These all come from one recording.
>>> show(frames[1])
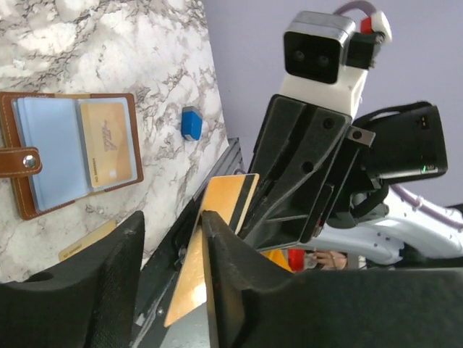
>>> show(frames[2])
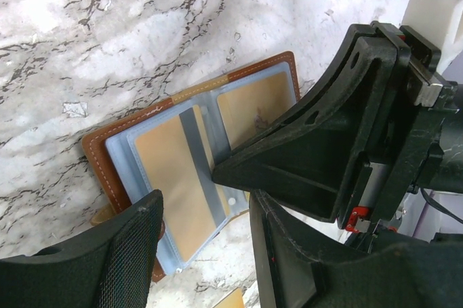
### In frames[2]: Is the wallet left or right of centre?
left

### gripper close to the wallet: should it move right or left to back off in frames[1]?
right

